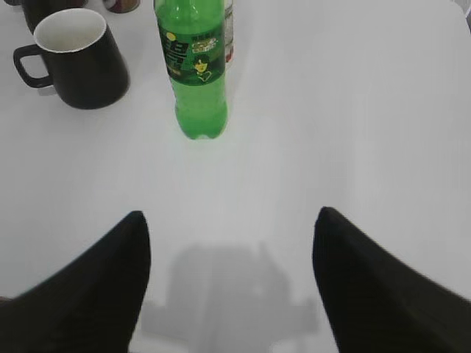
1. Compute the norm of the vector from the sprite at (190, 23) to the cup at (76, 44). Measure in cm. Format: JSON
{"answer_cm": 17.5}
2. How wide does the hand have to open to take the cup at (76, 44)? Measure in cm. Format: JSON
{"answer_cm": 10.5}
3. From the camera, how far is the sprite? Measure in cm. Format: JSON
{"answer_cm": 26.8}
